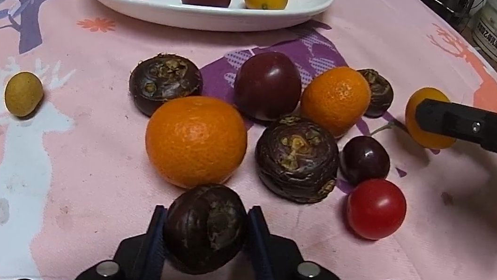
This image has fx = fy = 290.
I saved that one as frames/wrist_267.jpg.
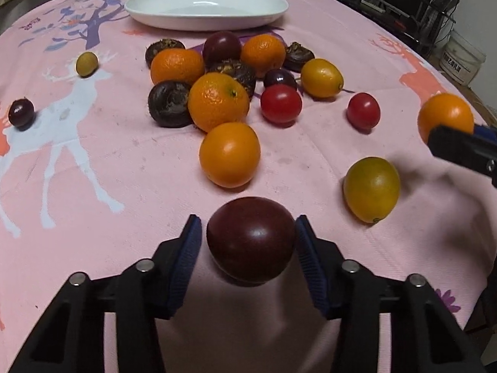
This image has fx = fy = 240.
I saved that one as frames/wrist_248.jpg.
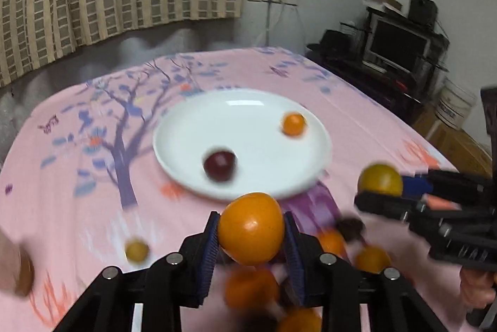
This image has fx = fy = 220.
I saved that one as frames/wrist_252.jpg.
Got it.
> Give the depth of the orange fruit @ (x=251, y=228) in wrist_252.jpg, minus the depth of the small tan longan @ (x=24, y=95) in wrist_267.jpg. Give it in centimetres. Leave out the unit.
-4.8
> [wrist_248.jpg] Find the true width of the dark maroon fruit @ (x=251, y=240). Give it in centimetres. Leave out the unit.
4.0
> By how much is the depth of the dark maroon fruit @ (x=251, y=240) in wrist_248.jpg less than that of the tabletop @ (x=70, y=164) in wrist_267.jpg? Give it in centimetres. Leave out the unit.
4.7
